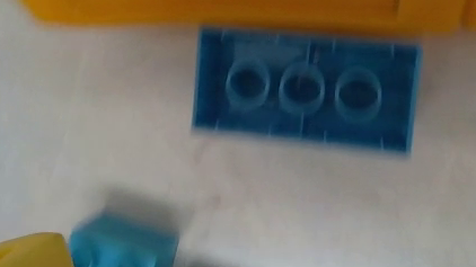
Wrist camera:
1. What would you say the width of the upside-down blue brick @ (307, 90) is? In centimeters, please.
~2.9 cm
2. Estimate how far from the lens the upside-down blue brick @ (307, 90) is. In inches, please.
~5.1 in
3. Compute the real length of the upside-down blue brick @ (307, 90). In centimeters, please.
~6.3 cm
